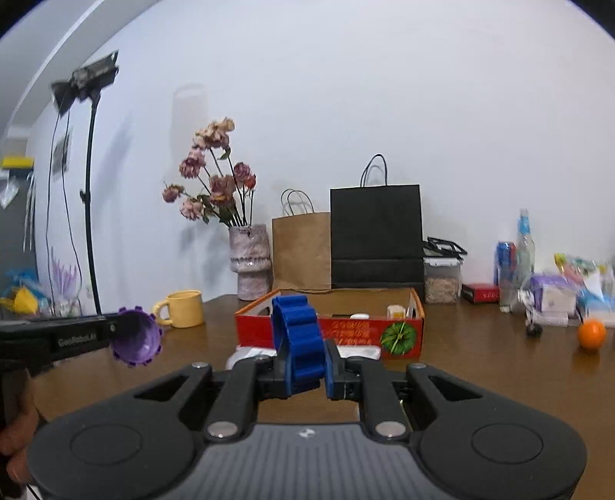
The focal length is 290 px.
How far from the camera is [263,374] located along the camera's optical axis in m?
0.097

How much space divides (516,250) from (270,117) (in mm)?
916

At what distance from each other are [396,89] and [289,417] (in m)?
0.932

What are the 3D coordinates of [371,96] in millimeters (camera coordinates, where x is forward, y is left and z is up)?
(774, -203, 582)

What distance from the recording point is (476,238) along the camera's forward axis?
756 millimetres

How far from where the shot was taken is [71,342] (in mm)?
128

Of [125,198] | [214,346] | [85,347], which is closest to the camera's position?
[85,347]

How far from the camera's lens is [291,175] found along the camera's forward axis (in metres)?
0.906

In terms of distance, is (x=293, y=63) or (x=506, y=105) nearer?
(x=506, y=105)

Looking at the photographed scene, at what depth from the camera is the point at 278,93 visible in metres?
0.865

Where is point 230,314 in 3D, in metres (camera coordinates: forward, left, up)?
(0.761, 0.214, -0.101)

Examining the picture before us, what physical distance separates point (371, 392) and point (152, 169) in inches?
53.67

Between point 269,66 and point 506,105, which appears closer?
point 506,105

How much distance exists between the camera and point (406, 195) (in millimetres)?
706

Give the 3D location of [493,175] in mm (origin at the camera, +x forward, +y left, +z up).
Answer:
(700, -564, 311)

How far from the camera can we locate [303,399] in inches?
13.76

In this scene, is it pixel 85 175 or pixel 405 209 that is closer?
pixel 405 209

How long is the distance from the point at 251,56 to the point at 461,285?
1.134m

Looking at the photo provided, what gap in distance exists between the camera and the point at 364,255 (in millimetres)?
768

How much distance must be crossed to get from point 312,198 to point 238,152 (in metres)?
0.343

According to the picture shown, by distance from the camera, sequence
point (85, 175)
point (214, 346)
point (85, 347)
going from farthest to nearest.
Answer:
point (85, 175), point (214, 346), point (85, 347)

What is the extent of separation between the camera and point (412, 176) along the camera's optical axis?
2.585 feet

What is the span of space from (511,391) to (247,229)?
0.789 m
